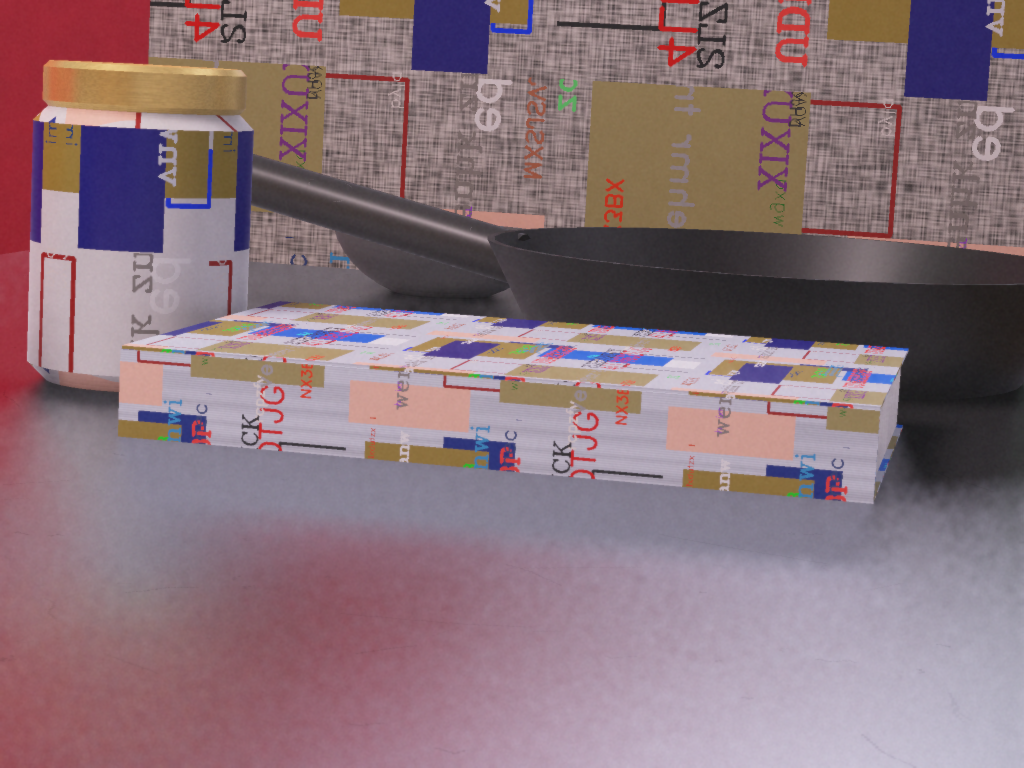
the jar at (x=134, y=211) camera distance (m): 0.768
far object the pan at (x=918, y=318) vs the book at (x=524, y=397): pan
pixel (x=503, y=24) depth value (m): 1.418
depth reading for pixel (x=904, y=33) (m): 1.368
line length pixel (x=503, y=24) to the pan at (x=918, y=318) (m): 0.626
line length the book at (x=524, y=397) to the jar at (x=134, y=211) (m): 0.173
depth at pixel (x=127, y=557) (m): 0.532
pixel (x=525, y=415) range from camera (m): 0.667
